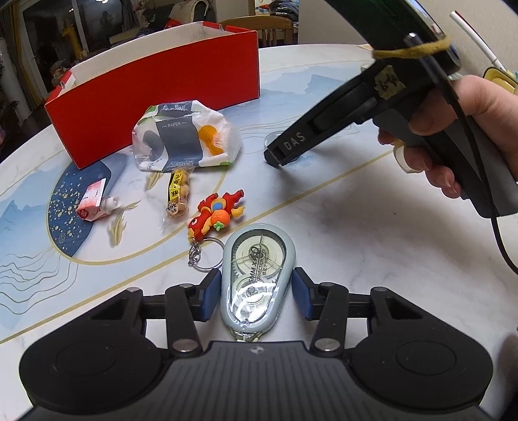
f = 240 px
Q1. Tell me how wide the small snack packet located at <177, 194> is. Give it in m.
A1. Looks like 0.020 m.

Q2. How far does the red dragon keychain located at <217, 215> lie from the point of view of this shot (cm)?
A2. The camera is 18.7 cm from the red dragon keychain located at <217, 215>.

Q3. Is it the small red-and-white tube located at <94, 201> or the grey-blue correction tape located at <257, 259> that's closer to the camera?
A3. The grey-blue correction tape, I think.

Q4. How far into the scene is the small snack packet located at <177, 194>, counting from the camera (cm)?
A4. About 19.9 cm.

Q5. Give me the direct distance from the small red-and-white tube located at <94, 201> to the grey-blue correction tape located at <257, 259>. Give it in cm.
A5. I get 16.1 cm.

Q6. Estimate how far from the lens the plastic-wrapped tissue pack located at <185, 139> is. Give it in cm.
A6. Maybe 23.1 cm.

